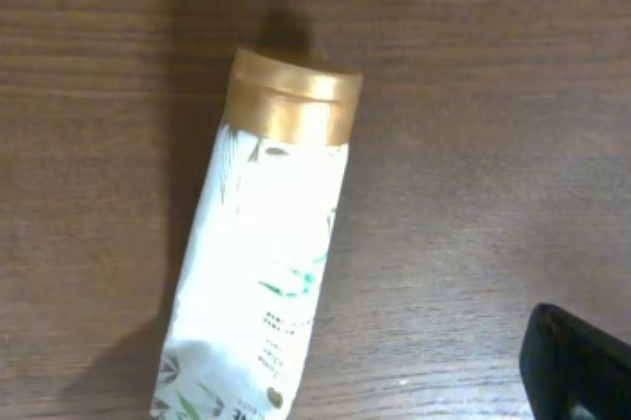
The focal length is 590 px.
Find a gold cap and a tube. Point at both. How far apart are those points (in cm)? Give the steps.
Gold cap: at (291, 103), depth ≈ 19.6 cm
Tube: at (238, 337), depth ≈ 23.3 cm
Offset in the image plane ≈ 9.3 cm
Depth offset = 23.3 − 19.6 = 3.7 cm
Total distance = √(offset in the image plane² + depth offset²) = √(9.3² + 3.7²) = 10.0 cm
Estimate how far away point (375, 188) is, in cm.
25.5
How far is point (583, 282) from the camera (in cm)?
27.2
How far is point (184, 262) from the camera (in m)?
0.25
